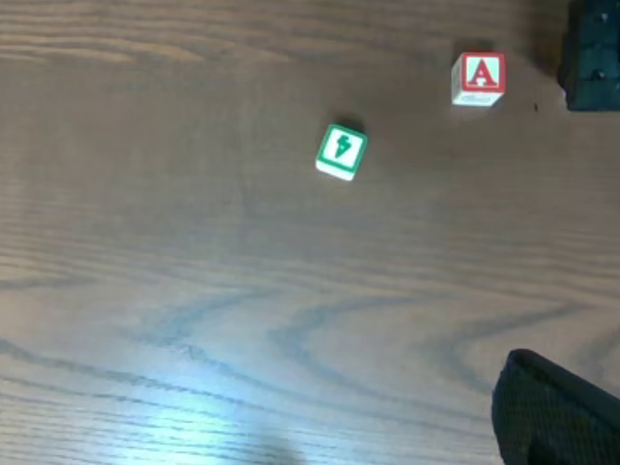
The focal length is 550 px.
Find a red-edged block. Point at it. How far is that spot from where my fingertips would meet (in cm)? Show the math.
Where the fingertips would meet: pixel (232, 375), depth ≈ 9.5 cm
Red-edged block: pixel (479, 71), depth ≈ 38.7 cm
Forward = object depth − fingertip depth = 38.7 − 9.5 = 29.2 cm
Right of the fingertips ≈ 17.2 cm
Down from the fingertips ≈ -11.2 cm
Straight-line distance = √(forward² + right² + down²) = √(29.2² + 17.2² + (-11.2)²) = 35.7 cm
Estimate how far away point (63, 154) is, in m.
0.452
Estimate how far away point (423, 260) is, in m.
0.400
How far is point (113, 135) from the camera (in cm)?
44.8
